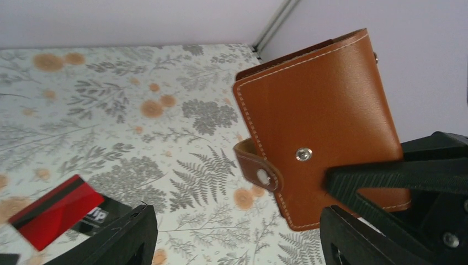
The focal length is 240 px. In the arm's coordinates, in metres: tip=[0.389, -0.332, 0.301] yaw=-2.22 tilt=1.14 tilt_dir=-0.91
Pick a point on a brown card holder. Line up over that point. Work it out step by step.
Brown card holder: pixel (310, 99)
Spot straight below the gripper: below the image
Offset right in the image: about 0.029 m
Offset up in the image: about 0.059 m
Image right, in the arm's axes = (cos(yaw), sin(yaw)) = (cos(-2.22), sin(-2.22)) = (-0.605, -0.797)
Image up, in the arm's axes = (-sin(yaw), cos(yaw)) = (0.797, -0.605)
Move = offset right * image right + offset up * image up = 0.029 * (-0.605, -0.797) + 0.059 * (0.797, -0.605) = (0.029, -0.059) m
Goal = tip + move = (0.389, -0.332) + (0.029, -0.059) = (0.418, -0.391) m
Distance to move = sqrt(0.029^2 + (-0.059)^2) = 0.066 m
Lined up before moving (within 0.02 m)? 0.066 >= 0.02, so no
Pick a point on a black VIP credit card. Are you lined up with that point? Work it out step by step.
Black VIP credit card: pixel (111, 210)
Spot straight below the gripper: below the image
Offset right in the image: about -0.045 m
Offset up in the image: about 0.080 m
Image right, in the arm's axes = (cos(yaw), sin(yaw)) = (cos(-2.22), sin(-2.22)) = (-0.605, -0.797)
Image up, in the arm's axes = (-sin(yaw), cos(yaw)) = (0.797, -0.605)
Move = offset right * image right + offset up * image up = -0.045 * (-0.605, -0.797) + 0.080 * (0.797, -0.605) = (0.091, -0.013) m
Goal = tip + move = (0.389, -0.332) + (0.091, -0.013) = (0.480, -0.345) m
Distance to move = sqrt(0.091^2 + (-0.013)^2) = 0.092 m
Lined up (within 0.02 m)? 0.092 >= 0.02, so no
